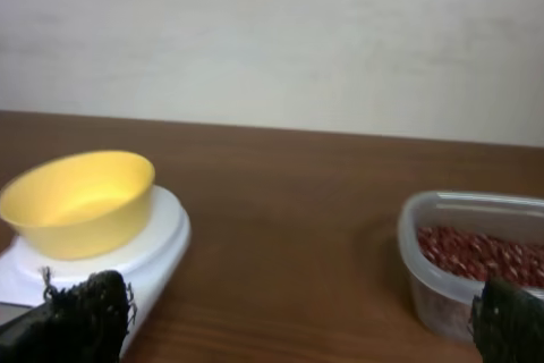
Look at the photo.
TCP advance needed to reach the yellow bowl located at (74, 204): 9.3 inches
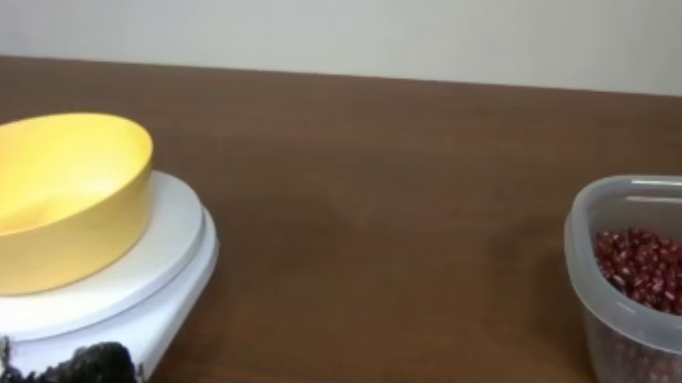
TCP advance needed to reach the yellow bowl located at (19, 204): 9.2 inches
